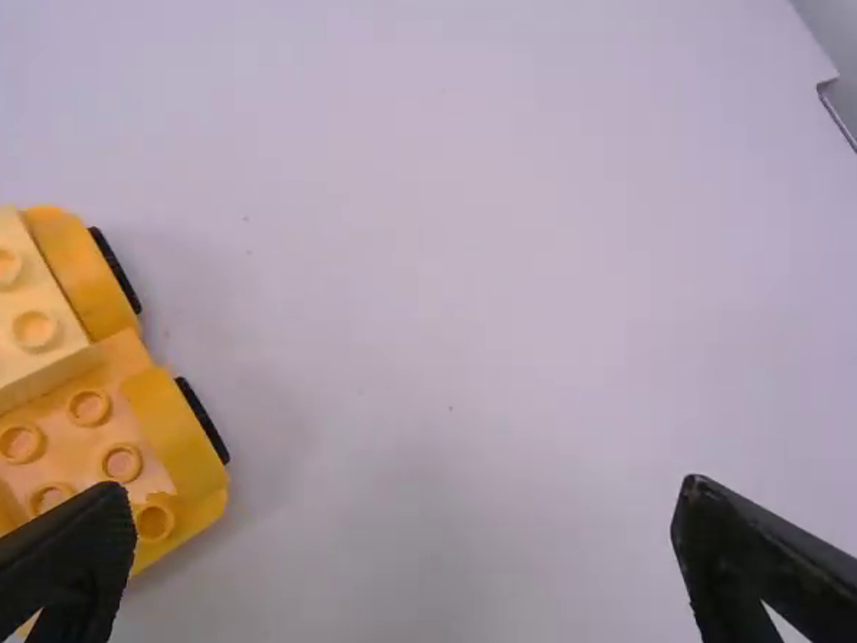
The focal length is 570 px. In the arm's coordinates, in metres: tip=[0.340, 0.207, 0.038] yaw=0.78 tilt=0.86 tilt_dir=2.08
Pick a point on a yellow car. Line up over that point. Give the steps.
Yellow car: pixel (58, 391)
Going straight down, the gripper lands at: (325, 516)
Error right in the picture ≈ -0.069 m
Error up in the picture ≈ 0.027 m
Picture right, in the arm's axes = (cos(yaw), sin(yaw)) = (cos(0.78), sin(0.78)) = (0.711, 0.703)
Picture up, in the arm's axes = (-sin(yaw), cos(yaw)) = (-0.703, 0.711)
Move = error right · picture right + error up · picture up = -0.069 · (0.711, 0.703) + 0.027 · (-0.703, 0.711) = (-0.068, -0.029) m
Target = tip + move = (0.340, 0.207) + (-0.068, -0.029) = (0.272, 0.178) m
Distance to move = √((-0.068)² + (-0.029)²) = 0.074 m
Lined up before moving (within 0.02 m)? 0.074 ≥ 0.02, so no
